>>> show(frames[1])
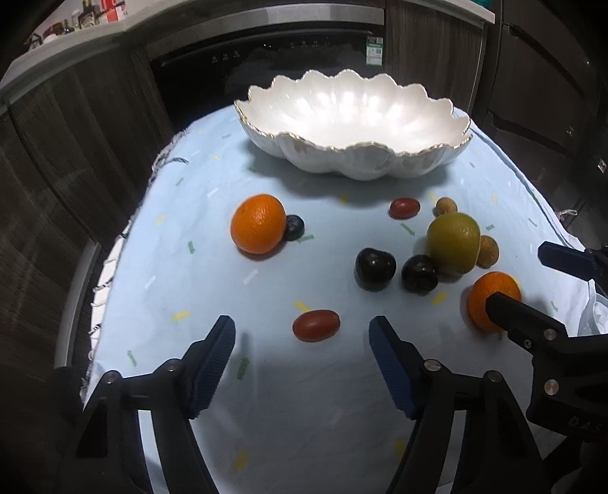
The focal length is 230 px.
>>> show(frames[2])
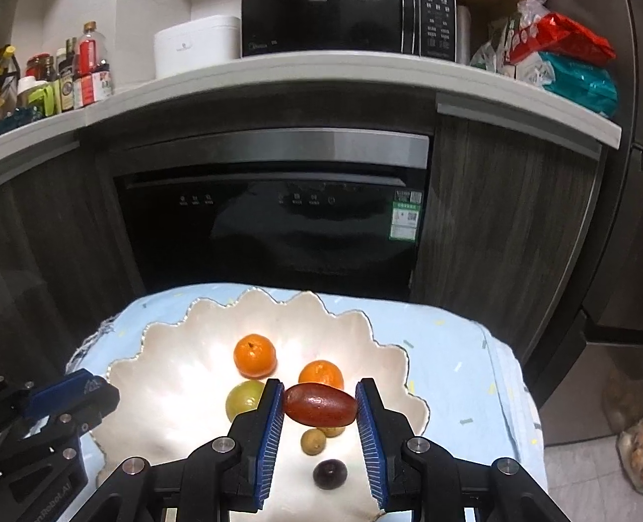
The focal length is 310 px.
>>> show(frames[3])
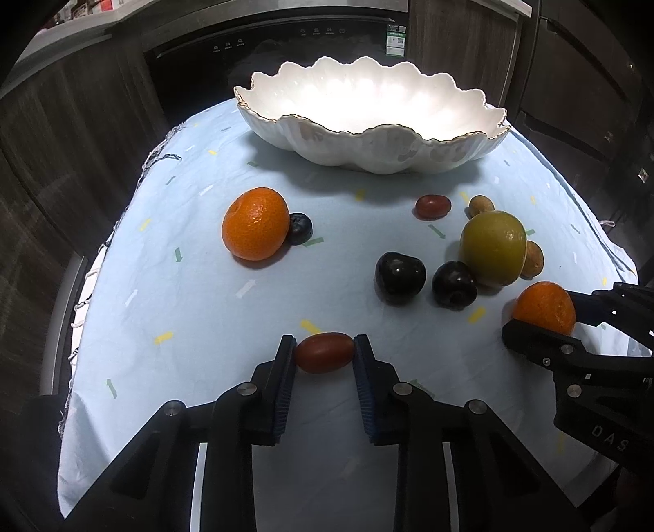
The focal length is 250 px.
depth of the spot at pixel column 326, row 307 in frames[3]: 14.0 centimetres.
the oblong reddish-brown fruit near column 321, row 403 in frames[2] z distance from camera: 10.7 centimetres.
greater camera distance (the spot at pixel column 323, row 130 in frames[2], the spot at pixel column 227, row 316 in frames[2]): The spot at pixel column 323, row 130 in frames[2].
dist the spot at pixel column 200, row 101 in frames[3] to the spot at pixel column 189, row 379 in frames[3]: 61.3 centimetres.
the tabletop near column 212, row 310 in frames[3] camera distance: 14.1 centimetres.
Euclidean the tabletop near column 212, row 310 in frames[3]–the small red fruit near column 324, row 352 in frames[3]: 7.6 centimetres.
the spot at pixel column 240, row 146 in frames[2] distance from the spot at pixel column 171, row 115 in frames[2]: 14.4 centimetres.
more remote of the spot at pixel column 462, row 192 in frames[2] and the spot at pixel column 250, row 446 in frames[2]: The spot at pixel column 462, row 192 in frames[2].
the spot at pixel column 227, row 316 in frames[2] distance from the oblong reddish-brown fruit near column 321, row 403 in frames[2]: 24.0 centimetres.
